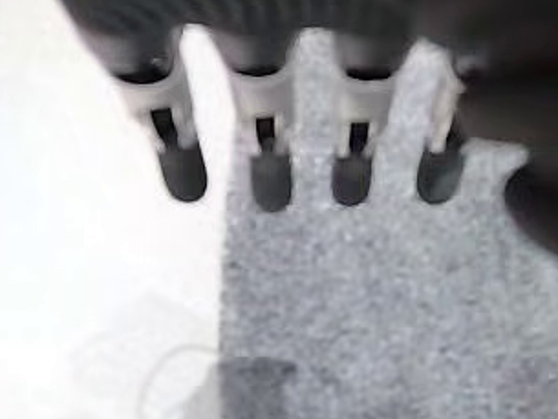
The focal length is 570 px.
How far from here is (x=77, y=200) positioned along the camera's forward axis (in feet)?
2.208

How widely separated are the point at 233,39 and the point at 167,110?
3.9 centimetres

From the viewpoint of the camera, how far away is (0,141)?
0.705 m

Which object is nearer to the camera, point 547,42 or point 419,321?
point 547,42

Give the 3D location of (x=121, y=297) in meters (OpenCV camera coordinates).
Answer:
(-0.174, 0.097, 0.628)

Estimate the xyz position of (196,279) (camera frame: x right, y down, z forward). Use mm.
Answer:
(-91, 77, 632)

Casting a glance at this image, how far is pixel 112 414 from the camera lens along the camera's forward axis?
58.1 cm

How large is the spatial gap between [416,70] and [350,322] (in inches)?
12.44

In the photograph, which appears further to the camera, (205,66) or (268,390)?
(205,66)

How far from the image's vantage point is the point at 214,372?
59.2 cm

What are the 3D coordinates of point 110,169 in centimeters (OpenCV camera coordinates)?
(-19.2, -4.3, 68.6)

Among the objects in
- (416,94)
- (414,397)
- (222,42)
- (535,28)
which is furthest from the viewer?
(416,94)

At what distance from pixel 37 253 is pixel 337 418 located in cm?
38.1

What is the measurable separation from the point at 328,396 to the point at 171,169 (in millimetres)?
477

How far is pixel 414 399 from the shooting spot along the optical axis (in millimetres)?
566

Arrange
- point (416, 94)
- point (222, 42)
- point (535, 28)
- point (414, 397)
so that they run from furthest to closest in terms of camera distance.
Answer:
point (416, 94) → point (414, 397) → point (222, 42) → point (535, 28)

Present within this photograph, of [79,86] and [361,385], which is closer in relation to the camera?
[361,385]

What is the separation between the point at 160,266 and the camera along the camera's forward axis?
25.17 inches

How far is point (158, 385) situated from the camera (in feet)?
1.934

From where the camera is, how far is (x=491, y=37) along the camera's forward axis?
61mm

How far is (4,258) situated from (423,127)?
499mm

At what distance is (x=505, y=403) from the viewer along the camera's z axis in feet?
1.837

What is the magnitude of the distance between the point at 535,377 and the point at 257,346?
0.997 ft
